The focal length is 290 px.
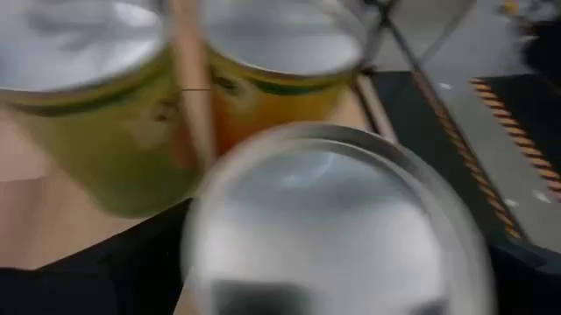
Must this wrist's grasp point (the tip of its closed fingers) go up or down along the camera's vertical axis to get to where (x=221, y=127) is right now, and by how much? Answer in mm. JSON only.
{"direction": "up", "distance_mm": 33}

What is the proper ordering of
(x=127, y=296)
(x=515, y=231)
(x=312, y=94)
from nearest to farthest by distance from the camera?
1. (x=127, y=296)
2. (x=312, y=94)
3. (x=515, y=231)

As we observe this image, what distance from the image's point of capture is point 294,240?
0.064m

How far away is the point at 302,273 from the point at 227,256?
17 mm

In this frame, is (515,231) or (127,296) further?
(515,231)

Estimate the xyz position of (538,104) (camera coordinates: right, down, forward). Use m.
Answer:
(1.447, -0.306, 1.568)

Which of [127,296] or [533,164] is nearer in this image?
[127,296]

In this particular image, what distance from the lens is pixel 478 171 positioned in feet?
4.194

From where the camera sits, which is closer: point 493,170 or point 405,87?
point 493,170

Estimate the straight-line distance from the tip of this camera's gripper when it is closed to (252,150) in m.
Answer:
0.044

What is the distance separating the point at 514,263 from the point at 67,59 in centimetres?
13.2

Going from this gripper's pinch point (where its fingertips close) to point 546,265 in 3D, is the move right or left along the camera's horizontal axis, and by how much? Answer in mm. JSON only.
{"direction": "right", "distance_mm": 45}

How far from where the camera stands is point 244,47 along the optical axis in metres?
0.095

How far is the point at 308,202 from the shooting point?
6.8 cm

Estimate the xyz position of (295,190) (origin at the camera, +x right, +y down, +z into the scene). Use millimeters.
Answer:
(4, 8, 70)

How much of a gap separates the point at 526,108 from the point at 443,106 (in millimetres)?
508

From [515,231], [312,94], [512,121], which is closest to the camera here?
[312,94]

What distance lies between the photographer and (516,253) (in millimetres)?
64

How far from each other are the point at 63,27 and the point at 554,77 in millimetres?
2259

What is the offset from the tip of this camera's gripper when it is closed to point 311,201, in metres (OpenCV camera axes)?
(-0.003, -0.008, -0.041)

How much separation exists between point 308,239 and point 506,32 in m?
2.587

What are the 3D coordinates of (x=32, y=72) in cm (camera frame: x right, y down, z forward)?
(-7.2, -2.6, 8.2)

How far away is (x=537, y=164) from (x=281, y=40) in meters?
1.766

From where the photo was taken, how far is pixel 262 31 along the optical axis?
4.02 inches

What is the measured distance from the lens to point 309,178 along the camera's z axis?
0.233ft

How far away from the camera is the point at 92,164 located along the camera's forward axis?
10.9 centimetres

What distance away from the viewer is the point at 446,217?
6.8cm
